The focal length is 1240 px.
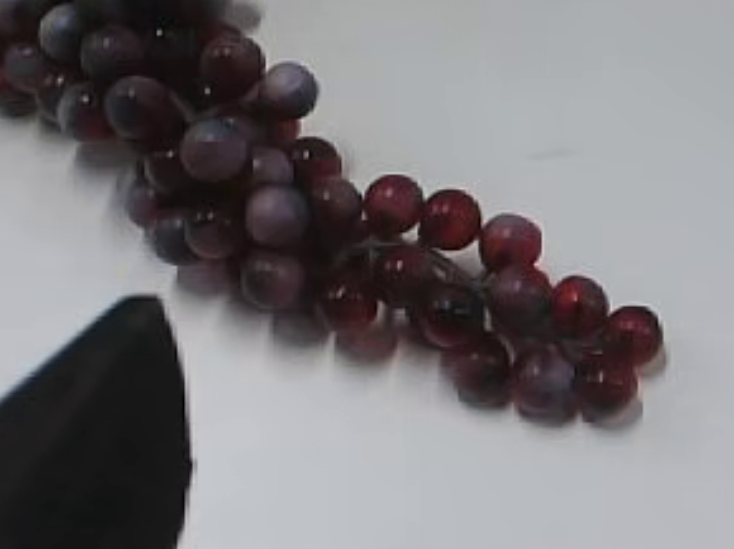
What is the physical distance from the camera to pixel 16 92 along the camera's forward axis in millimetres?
419

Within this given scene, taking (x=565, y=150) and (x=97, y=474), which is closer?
(x=97, y=474)

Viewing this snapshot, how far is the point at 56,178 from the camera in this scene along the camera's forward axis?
0.413m

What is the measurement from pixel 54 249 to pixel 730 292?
8.20 inches

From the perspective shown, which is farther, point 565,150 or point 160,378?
point 565,150

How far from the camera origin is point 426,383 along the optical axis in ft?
1.208

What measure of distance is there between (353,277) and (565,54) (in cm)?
12.5

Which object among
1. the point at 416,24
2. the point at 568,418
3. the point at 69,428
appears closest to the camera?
the point at 69,428

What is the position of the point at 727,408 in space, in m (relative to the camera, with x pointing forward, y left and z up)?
(0.358, -0.104, -0.039)

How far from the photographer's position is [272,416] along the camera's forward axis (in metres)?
0.366

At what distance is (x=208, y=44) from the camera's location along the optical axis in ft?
1.248

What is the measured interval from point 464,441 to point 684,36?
17.3cm

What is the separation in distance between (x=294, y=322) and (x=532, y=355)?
0.074m

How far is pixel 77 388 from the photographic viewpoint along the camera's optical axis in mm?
102

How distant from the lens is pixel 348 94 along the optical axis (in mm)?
424

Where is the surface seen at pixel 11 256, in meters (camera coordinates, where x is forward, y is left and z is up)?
(0.398, 0.107, 0.006)

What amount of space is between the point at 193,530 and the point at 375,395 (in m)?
0.060

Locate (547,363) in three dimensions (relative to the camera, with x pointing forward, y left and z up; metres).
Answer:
(0.353, -0.051, -0.025)

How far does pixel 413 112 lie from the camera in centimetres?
41.9

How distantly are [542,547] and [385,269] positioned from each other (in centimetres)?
8.7

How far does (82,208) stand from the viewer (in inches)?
16.00

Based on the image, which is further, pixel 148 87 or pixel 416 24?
pixel 416 24

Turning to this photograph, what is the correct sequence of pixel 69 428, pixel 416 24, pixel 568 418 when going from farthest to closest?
1. pixel 416 24
2. pixel 568 418
3. pixel 69 428
